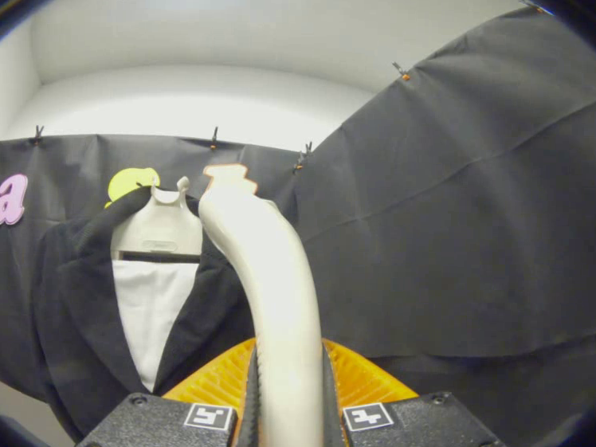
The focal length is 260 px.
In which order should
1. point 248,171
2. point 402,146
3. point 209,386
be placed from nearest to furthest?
point 209,386 → point 402,146 → point 248,171

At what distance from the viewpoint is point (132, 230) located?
30.9 cm

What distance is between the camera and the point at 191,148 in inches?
34.93

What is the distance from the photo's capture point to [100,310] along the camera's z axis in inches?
8.86

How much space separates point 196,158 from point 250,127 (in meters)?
0.298

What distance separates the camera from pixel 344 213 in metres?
0.702

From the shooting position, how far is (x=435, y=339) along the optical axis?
375mm

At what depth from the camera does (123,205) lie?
0.310 metres

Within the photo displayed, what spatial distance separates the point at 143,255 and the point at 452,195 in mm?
510

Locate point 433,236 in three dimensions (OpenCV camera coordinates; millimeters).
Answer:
(252, 24, 429)

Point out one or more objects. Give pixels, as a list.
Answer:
- pale plastic hanger [159,233]
- dark suit jacket [77,320]
- garment steamer [276,320]

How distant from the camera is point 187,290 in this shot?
0.975ft

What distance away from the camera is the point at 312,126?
1.190 m

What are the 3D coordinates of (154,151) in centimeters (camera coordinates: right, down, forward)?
(-52.7, -31.4, 81.1)

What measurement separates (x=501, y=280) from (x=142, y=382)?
0.527 metres

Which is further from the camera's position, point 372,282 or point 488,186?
point 372,282

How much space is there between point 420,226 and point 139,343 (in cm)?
51.5

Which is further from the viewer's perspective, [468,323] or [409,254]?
[409,254]
